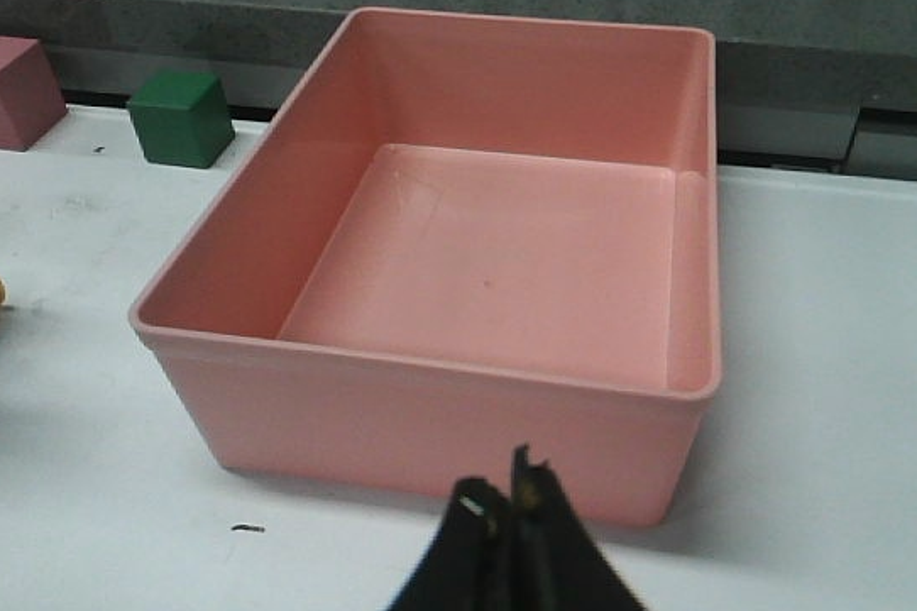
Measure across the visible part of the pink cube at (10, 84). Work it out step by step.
True span ≈ 8.0 cm
Endpoints: (10, 38), (10, 148)
Apparent span = 148 - 38 = 110 px
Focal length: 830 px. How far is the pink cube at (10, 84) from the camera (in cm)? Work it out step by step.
Distance from the camera = focal length * true span / apparent span = 830 * 8.0 / 110 = 60.4 cm
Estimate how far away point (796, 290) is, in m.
0.504
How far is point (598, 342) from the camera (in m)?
0.471
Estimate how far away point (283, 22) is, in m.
0.587
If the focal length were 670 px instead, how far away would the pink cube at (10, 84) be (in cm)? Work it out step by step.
Distance from the camera = focal length * true span / apparent span = 670 * 8.0 / 110 = 48.7 cm
